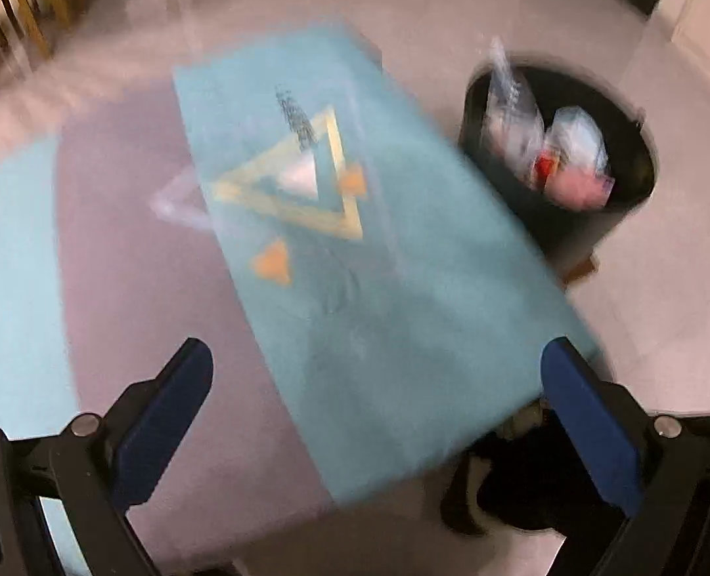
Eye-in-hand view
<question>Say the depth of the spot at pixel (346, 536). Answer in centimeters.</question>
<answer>51.6</answer>
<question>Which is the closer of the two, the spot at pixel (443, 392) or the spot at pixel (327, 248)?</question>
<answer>spot at pixel (443, 392)</answer>
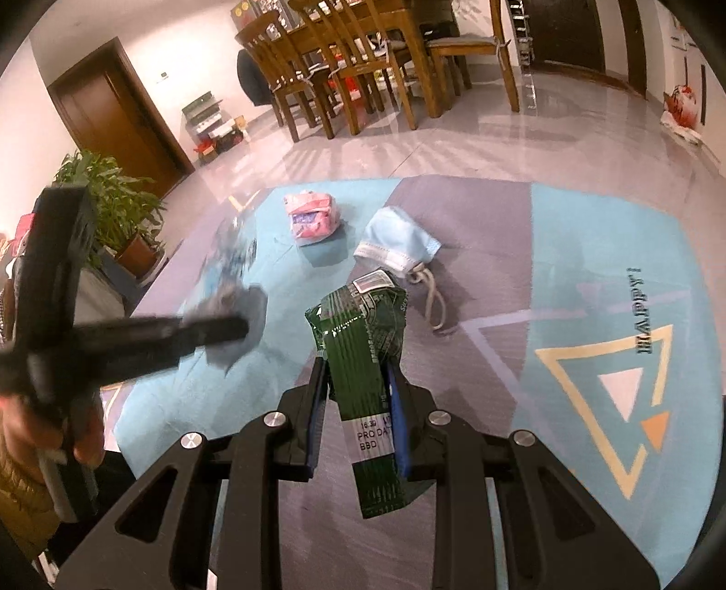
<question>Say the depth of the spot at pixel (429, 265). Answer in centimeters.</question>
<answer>26.1</answer>
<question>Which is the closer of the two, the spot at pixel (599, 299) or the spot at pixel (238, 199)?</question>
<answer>spot at pixel (599, 299)</answer>
